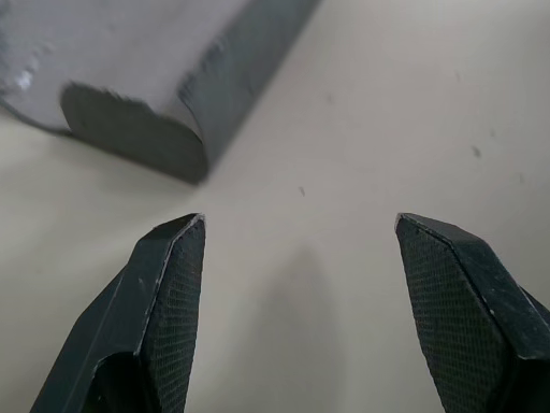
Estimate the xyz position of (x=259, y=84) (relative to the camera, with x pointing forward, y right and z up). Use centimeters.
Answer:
(16.2, -0.6, 4.7)

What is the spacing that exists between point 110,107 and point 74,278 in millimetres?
54

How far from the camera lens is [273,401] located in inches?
4.00

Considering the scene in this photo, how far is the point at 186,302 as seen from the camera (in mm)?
87

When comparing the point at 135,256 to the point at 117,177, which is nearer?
the point at 135,256

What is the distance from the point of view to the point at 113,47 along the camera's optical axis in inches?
7.03

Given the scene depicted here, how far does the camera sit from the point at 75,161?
145 mm

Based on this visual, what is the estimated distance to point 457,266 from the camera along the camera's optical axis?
7.3 centimetres

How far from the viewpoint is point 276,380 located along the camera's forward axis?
105mm

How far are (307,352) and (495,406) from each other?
0.053 m

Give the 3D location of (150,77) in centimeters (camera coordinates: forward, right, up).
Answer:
(17.0, -5.1, 5.3)

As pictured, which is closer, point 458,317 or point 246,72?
point 458,317

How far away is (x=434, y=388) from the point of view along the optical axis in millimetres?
101

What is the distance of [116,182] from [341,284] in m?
0.081

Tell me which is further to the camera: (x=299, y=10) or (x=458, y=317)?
(x=299, y=10)

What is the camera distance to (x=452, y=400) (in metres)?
0.076
